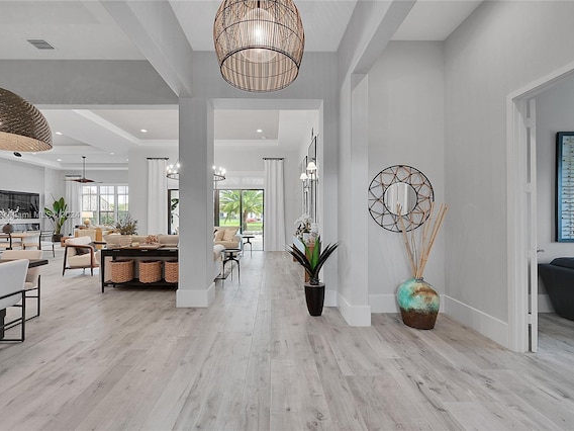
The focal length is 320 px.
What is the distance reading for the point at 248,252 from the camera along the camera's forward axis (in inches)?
396

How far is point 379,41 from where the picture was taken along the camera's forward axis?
2762mm

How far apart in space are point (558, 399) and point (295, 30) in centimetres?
288

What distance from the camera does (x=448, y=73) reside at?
386 centimetres

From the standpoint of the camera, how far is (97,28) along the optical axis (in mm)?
3549

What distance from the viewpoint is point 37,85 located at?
424 centimetres

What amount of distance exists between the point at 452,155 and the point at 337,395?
9.64 ft

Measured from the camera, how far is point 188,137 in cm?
408

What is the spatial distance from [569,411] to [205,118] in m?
4.18

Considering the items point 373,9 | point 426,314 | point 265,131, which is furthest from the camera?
point 265,131

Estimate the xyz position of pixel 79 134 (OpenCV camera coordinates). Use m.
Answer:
(-5.22, -2.04, 7.93)

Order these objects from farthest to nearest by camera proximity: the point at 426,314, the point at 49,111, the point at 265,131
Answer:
the point at 265,131 > the point at 49,111 > the point at 426,314

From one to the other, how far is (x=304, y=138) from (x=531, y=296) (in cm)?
623

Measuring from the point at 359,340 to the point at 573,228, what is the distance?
3031mm

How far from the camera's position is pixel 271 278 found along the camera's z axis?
5.96 meters

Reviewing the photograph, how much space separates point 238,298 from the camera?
14.8 feet

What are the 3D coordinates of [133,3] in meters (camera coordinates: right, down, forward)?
(-1.11, -1.53, 2.30)

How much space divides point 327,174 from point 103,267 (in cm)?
379

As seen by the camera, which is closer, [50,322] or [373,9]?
[373,9]

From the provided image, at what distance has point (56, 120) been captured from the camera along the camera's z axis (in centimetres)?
678

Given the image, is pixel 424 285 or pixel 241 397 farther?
pixel 424 285

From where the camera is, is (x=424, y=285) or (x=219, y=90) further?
(x=219, y=90)

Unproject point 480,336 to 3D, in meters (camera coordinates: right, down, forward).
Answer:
(1.86, 1.17, 3.21)
